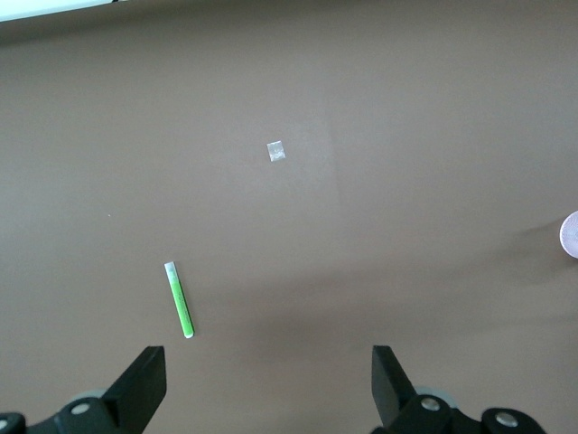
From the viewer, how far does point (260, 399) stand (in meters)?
0.60

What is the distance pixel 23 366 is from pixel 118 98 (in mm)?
501

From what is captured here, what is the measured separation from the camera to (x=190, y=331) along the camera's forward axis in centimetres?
59.4

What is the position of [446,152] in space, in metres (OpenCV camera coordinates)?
(0.249, -0.110, 0.562)

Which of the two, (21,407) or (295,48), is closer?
(295,48)

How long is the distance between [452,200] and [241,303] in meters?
0.39

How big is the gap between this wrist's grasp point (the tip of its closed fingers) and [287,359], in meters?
0.46

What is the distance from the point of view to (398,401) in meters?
0.11

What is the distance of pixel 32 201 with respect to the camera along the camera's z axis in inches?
23.55

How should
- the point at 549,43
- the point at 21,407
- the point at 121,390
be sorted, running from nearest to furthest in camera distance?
the point at 121,390, the point at 549,43, the point at 21,407

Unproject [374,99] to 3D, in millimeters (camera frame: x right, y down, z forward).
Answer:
(133, -195, 563)

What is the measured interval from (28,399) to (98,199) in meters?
0.38

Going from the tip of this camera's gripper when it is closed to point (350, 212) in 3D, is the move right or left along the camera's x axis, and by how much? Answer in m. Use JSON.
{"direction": "right", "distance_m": 0.107}

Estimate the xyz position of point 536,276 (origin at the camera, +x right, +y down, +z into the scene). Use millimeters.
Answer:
(399, 90, 565)

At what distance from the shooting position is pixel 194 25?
569 millimetres

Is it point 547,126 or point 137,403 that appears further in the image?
point 547,126

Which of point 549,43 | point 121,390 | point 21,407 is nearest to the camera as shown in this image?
point 121,390

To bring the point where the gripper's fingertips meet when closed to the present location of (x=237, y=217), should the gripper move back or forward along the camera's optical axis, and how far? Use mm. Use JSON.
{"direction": "forward", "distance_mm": 419}

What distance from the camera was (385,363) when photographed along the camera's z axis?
0.431 feet

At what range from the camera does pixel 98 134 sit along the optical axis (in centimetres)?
58.7

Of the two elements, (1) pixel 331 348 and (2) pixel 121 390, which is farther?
(1) pixel 331 348

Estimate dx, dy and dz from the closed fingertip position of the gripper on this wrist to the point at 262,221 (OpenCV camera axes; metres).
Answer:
(-0.039, -0.062, 0.418)

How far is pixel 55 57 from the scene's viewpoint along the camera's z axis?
58.3cm

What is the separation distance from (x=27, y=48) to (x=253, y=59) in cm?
38.2

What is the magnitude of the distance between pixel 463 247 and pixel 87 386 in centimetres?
69.0

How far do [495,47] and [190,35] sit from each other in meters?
0.49

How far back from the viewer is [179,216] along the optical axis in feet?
1.93
